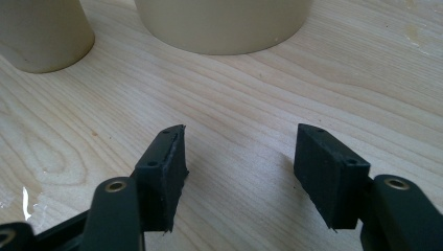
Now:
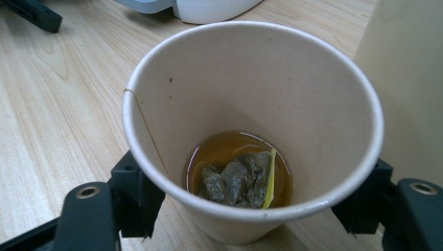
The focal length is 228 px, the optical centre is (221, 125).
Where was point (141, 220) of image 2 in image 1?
on the gripper
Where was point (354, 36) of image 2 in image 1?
out of view
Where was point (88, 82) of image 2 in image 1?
out of view
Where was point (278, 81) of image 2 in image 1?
out of view
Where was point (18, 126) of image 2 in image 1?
out of view
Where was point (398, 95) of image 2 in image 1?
out of view
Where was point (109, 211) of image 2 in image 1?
on the gripper
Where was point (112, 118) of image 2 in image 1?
out of view
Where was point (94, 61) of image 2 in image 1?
out of view
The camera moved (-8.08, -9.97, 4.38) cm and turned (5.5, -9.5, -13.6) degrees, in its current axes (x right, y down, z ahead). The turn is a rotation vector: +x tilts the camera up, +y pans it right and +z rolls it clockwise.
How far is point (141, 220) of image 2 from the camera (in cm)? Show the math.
In image 1: it moves with the camera, so can't triangulate
Estimated depth ≈ 7.1 cm
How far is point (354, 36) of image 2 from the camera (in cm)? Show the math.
In image 1: out of view, so can't triangulate
Estimated depth ≈ 22.8 cm
